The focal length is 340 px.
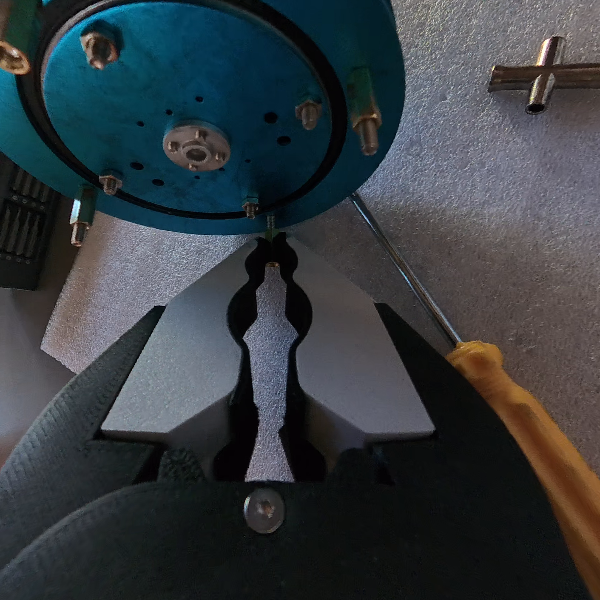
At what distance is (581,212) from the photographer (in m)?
0.115

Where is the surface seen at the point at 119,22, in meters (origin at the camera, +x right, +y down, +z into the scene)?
(-0.037, -0.058, 0.063)

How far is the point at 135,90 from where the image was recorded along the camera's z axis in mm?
77

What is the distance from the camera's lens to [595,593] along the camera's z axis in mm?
91

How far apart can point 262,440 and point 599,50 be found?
0.607ft

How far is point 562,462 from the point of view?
0.315 feet

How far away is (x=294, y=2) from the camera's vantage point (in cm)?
6.3

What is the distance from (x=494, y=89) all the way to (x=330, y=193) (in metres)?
0.072

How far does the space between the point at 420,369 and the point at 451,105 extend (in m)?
0.110

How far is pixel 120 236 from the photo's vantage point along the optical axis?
0.187m

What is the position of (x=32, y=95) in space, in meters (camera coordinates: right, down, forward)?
(-0.069, -0.053, 0.078)

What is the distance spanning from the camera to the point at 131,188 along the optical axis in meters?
0.110

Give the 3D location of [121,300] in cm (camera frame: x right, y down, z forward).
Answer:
(-9.8, -0.1, 17.9)

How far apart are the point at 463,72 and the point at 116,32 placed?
0.417ft

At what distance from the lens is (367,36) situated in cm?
7.1

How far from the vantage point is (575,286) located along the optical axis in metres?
0.113

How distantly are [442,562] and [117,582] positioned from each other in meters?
0.042
